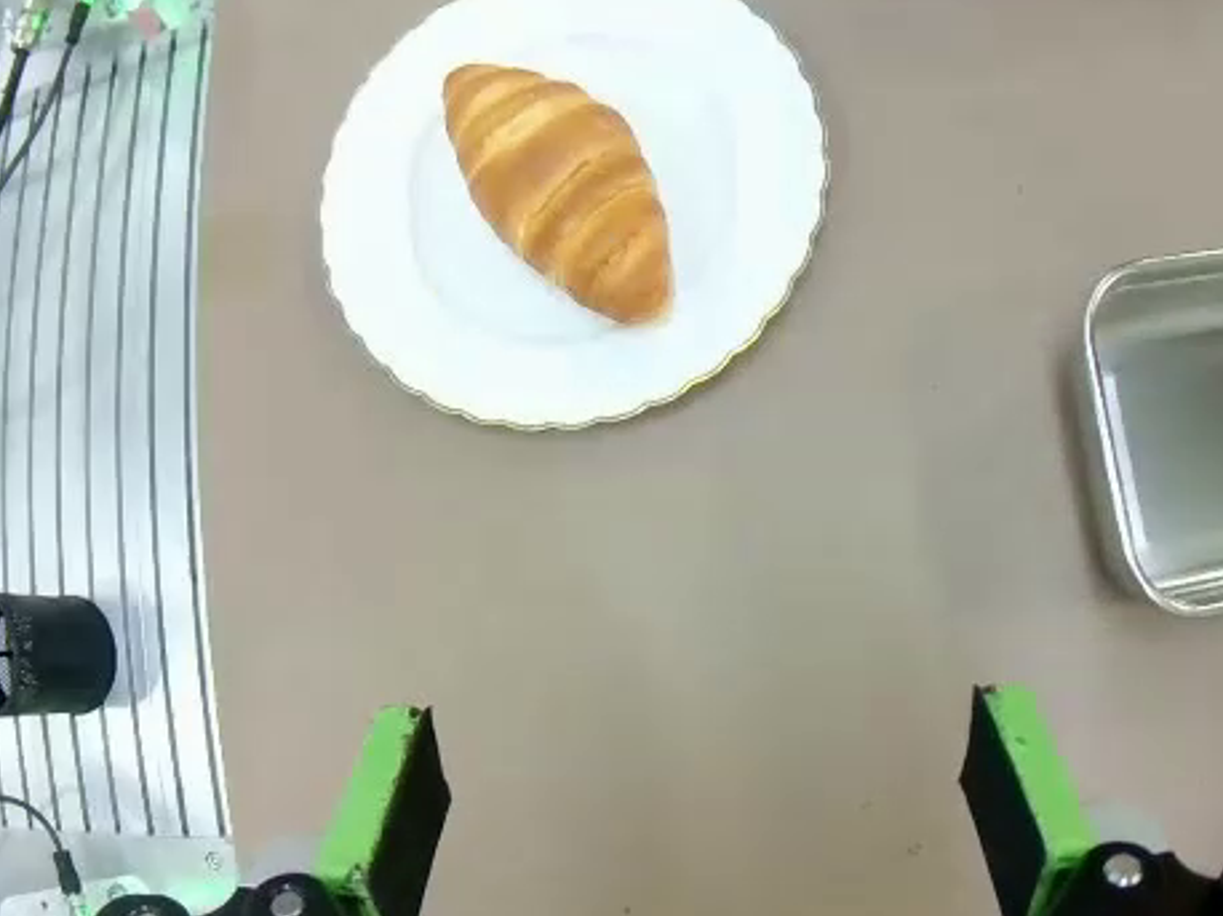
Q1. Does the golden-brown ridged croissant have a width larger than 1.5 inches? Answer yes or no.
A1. yes

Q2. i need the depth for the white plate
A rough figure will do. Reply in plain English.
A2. Somewhere near 16 inches.

